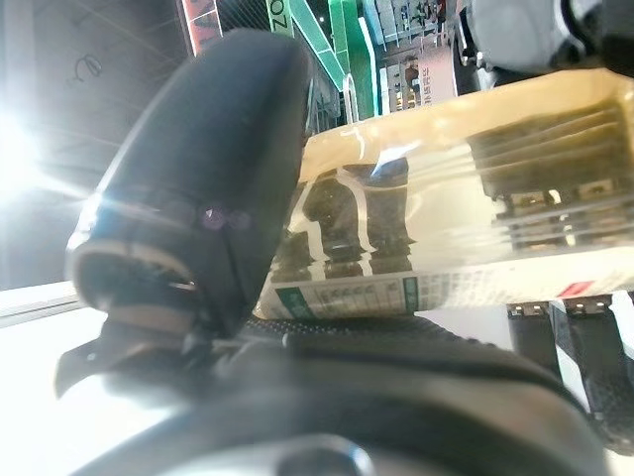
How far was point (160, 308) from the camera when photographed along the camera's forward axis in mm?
47

